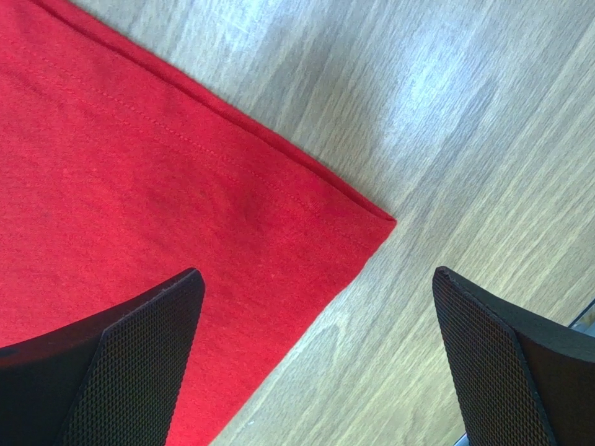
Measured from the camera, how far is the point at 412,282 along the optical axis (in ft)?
0.647

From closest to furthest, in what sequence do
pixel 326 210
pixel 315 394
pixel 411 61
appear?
pixel 411 61 < pixel 326 210 < pixel 315 394

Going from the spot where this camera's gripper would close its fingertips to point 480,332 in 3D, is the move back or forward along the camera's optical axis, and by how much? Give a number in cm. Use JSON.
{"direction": "back", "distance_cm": 5.0}

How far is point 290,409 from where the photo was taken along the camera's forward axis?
231 mm

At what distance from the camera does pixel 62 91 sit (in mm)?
161

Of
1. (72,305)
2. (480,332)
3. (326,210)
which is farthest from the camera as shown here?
(72,305)

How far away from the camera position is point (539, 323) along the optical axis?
3.45 inches

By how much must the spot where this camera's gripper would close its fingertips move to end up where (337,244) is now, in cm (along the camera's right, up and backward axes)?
(1.1, 1.1, -3.8)

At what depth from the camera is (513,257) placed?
19.2 centimetres

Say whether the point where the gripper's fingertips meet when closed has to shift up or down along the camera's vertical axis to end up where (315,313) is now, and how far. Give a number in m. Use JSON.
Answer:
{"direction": "down", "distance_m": 0.024}

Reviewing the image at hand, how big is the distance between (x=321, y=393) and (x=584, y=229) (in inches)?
6.37

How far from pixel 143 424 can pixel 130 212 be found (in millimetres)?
98

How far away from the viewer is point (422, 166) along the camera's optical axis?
0.173 meters

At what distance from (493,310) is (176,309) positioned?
0.300 ft

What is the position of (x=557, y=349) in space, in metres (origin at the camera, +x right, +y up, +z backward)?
(0.048, -0.023, -0.070)

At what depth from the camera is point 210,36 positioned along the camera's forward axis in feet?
0.502

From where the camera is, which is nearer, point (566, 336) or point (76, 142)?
point (566, 336)

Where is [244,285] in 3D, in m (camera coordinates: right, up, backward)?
(-0.025, -0.030, -0.195)

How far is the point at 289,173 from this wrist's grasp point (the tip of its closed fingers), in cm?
5.0

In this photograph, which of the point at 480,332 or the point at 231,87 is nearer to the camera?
the point at 480,332

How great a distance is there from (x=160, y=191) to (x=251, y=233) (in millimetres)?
42

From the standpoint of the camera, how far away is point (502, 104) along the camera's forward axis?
0.531 feet

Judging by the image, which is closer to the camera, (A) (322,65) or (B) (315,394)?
(A) (322,65)

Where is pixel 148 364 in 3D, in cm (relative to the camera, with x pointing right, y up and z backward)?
(-3.9, -3.8, -11.0)

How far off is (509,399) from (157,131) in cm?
15.0

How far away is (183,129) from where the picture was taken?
0.164 meters
